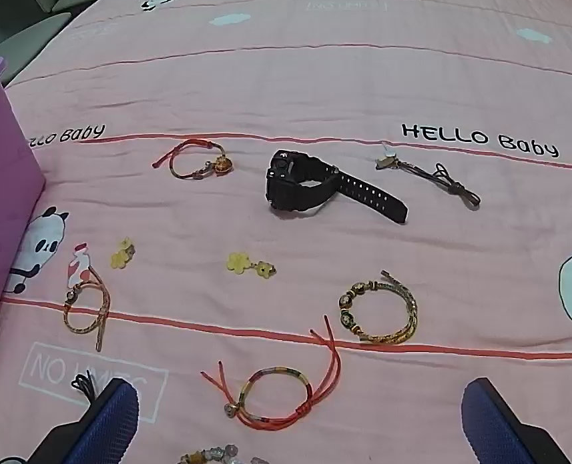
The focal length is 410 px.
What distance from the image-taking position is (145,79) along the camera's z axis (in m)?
0.607

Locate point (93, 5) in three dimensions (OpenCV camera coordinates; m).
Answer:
(-0.573, -0.697, 0.995)

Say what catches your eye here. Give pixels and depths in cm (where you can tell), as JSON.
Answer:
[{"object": "red cord bracelet", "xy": [198, 161]}, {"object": "black watch", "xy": [318, 189], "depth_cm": 37.3}, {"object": "red-and-multicolour string bracelet", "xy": [278, 399]}]

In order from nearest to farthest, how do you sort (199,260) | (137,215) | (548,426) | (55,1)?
(548,426)
(199,260)
(137,215)
(55,1)

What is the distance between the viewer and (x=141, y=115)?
53.6cm

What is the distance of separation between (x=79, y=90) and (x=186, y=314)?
0.527m

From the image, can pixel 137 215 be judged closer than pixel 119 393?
No

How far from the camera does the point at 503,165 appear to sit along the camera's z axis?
407mm

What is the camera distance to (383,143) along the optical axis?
0.442 m

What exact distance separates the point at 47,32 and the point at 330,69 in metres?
1.054

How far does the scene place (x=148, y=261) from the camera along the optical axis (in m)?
0.375

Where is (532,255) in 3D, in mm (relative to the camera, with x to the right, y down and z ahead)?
(227, 16, 330)

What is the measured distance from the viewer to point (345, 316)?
0.307m

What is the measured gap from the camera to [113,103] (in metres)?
0.574

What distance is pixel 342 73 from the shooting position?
0.545 meters

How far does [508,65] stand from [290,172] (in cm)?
44.4

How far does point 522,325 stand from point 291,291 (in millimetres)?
195

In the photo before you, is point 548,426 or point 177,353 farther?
point 177,353
